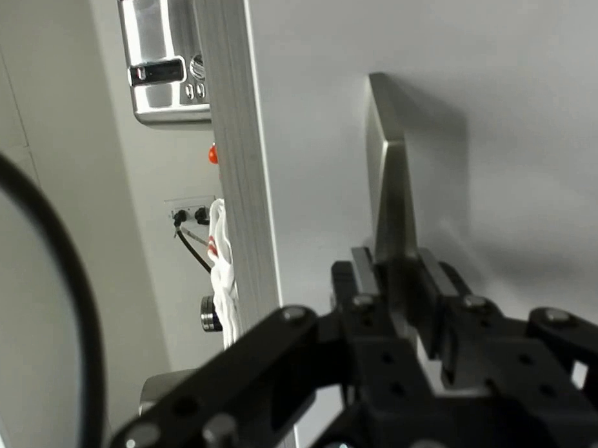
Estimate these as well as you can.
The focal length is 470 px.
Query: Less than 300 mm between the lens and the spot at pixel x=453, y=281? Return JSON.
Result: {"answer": true}
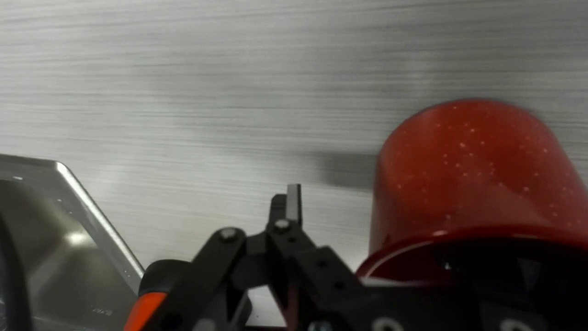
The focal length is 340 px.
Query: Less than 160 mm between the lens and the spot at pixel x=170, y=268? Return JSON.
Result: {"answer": false}
